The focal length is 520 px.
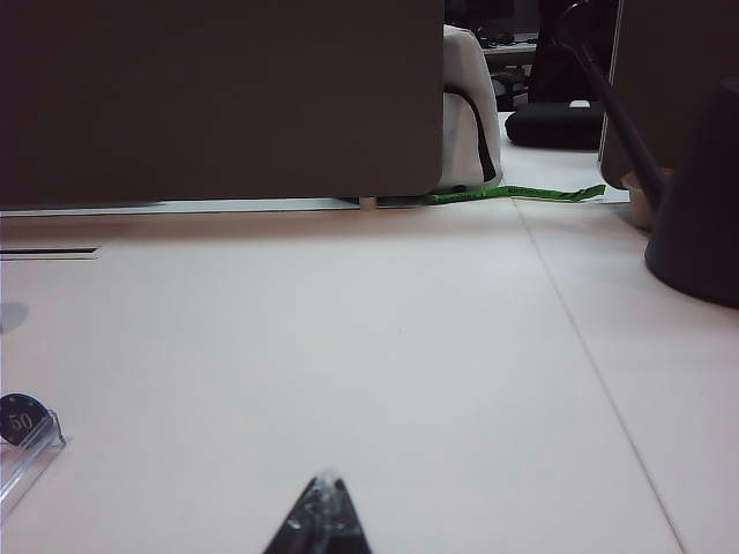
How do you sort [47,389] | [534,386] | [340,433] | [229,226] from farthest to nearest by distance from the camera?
[229,226] > [47,389] > [534,386] > [340,433]

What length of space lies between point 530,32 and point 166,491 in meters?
3.880

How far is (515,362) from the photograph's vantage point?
1.287 feet

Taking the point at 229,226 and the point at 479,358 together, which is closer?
the point at 479,358

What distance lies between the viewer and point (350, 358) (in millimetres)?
408

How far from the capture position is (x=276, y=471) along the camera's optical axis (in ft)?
1.014

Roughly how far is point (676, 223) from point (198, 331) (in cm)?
44.0

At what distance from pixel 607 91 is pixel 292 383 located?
1.556ft

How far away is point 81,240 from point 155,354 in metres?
0.332

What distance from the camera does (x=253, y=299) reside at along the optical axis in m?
0.504

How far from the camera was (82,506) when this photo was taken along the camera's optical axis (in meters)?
0.293

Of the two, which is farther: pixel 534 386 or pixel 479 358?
pixel 479 358

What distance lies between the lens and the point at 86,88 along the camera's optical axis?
0.674m

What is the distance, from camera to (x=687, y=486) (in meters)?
0.285

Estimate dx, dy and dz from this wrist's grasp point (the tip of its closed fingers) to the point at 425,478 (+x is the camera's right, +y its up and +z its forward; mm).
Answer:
(37, -78, 203)

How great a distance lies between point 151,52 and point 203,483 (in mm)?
552

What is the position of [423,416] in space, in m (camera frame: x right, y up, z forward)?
(0.031, -0.092, 0.345)

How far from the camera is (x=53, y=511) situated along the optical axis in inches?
11.46

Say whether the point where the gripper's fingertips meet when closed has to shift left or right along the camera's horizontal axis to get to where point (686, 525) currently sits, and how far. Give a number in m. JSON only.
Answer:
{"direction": "right", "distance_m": 0.164}

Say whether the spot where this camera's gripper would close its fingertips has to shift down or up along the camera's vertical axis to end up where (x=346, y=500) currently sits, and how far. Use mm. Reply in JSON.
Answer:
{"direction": "down", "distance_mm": 86}

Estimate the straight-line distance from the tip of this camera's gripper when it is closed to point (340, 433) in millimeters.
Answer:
247

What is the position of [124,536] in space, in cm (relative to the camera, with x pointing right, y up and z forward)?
(-13.1, -13.6, 27.5)

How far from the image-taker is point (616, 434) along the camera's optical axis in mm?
322

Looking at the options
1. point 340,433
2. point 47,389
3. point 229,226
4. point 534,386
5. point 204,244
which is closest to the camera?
point 340,433

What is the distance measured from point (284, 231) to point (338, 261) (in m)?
0.123

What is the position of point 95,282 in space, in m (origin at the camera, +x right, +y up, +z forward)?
(-0.297, -0.007, 0.558)

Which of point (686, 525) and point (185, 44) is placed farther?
point (185, 44)
